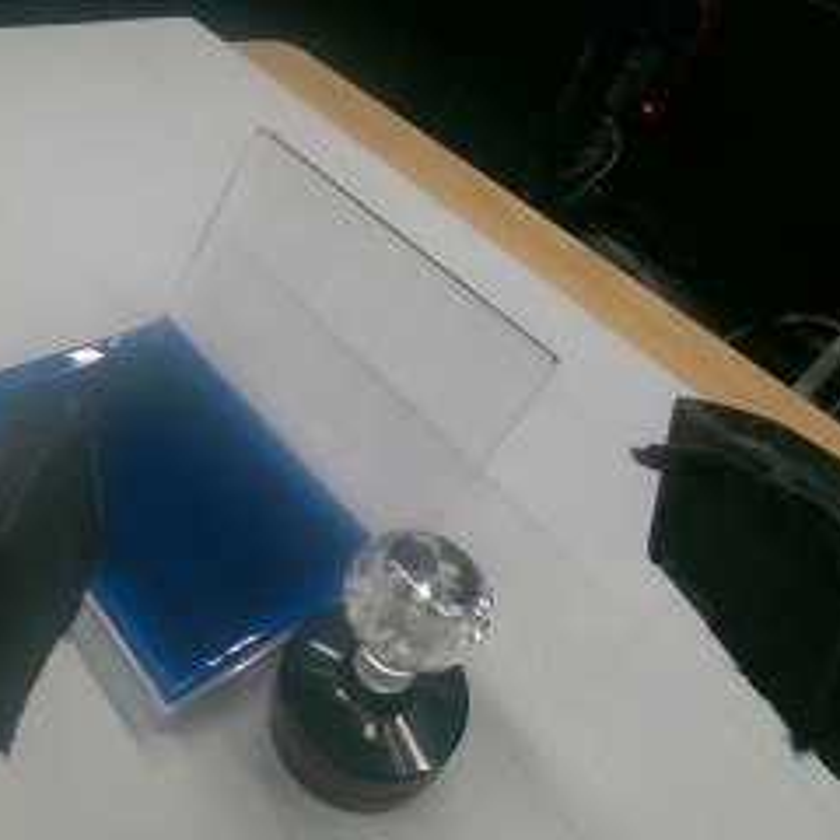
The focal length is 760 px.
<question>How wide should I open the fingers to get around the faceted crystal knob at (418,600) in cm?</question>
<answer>Approximately 3.2 cm.</answer>
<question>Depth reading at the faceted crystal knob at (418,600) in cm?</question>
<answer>It's roughly 16.7 cm from the lens.</answer>
